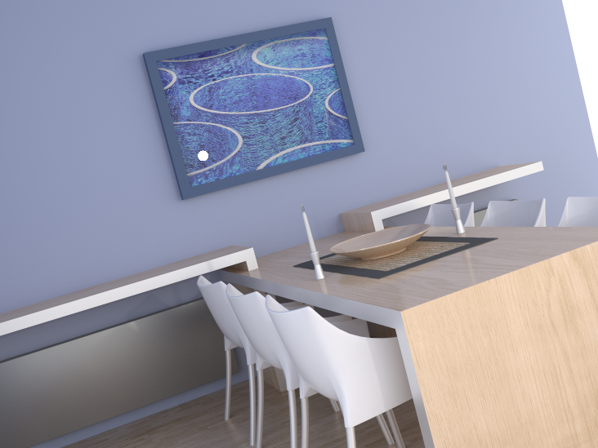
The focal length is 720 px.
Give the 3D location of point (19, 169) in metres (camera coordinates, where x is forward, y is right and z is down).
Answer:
(4.09, -1.59, -0.31)

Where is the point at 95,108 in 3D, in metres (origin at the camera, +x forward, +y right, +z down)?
(4.23, -1.20, -0.68)

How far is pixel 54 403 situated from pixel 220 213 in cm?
146

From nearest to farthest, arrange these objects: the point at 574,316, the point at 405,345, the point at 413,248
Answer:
1. the point at 405,345
2. the point at 574,316
3. the point at 413,248

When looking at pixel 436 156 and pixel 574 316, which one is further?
pixel 436 156

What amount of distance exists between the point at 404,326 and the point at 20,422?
2.65 m

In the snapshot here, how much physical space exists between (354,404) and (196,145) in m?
2.38

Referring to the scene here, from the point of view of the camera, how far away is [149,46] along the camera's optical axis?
4346mm

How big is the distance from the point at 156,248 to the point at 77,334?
0.67 meters

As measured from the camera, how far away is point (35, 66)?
13.5ft

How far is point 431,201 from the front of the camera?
4.50m

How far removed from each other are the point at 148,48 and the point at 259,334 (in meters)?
2.15

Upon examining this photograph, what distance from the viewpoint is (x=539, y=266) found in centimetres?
249

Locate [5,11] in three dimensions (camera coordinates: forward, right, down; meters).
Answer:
(4.06, -1.66, -1.20)

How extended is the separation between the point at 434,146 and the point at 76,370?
2.75 m

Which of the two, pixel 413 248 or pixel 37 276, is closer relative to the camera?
pixel 413 248

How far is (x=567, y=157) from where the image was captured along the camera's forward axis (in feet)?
17.8

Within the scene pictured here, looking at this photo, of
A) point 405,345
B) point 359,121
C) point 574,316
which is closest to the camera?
point 405,345

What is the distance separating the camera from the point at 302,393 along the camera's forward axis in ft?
9.20

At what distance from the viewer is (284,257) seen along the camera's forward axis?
14.0 feet

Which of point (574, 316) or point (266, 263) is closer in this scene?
point (574, 316)

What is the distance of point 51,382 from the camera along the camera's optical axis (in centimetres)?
407

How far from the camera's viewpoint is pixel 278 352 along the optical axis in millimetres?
2965
